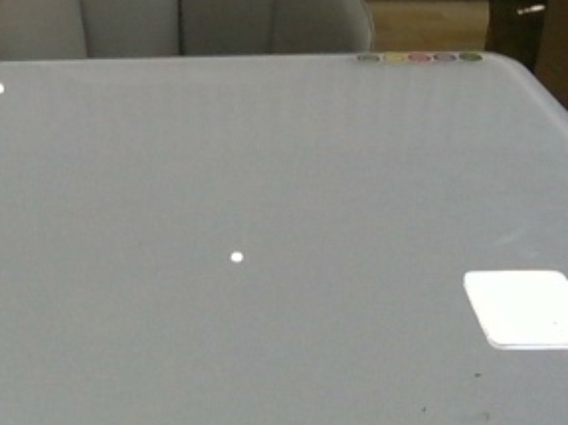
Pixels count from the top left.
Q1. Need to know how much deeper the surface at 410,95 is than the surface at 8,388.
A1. ~37.7 centimeters.

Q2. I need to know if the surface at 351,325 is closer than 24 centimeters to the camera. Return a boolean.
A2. False

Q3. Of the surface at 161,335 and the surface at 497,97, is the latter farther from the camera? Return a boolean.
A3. True

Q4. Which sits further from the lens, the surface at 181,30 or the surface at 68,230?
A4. The surface at 181,30.

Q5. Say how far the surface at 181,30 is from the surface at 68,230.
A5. ~50.6 centimeters.

